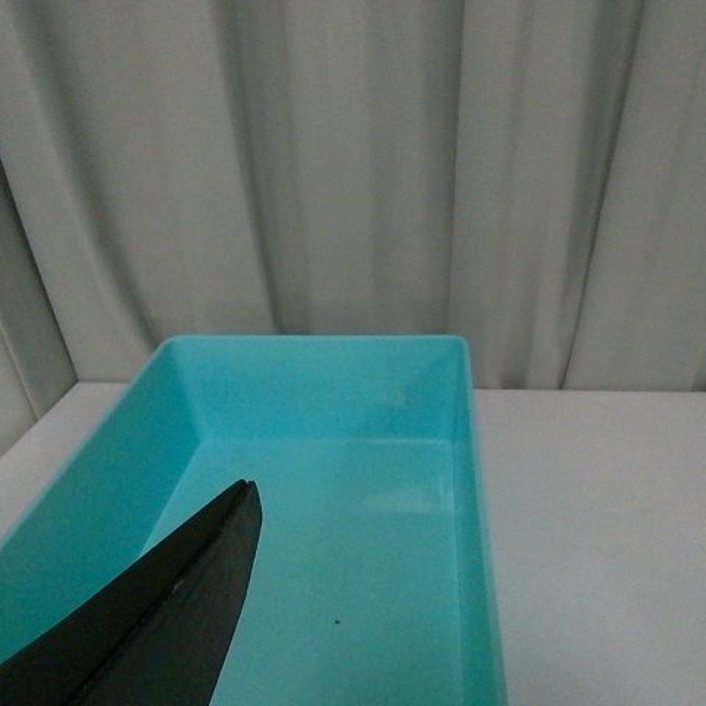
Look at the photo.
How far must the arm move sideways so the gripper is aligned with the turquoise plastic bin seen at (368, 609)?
Left 50mm.
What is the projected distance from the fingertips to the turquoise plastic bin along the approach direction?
163mm.
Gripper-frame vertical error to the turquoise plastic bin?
Down 249mm.
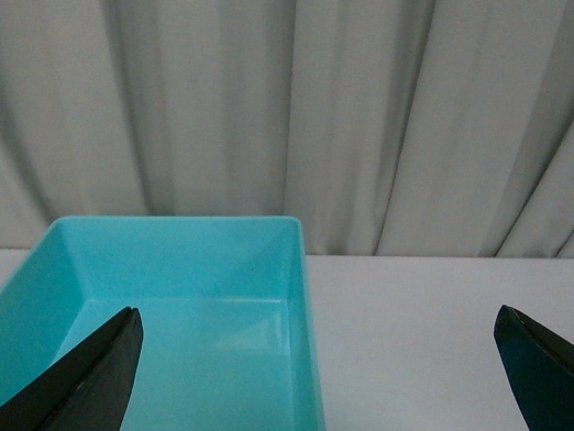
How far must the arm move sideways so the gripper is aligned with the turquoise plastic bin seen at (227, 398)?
Left 47mm.
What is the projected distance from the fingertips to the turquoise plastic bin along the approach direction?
169mm.
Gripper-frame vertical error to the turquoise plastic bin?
Down 250mm.
